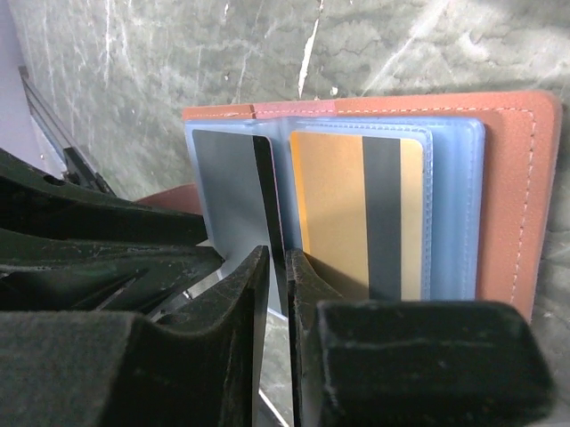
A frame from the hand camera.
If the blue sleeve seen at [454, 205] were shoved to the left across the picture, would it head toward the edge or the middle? the middle
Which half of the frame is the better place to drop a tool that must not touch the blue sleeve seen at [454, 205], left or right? left
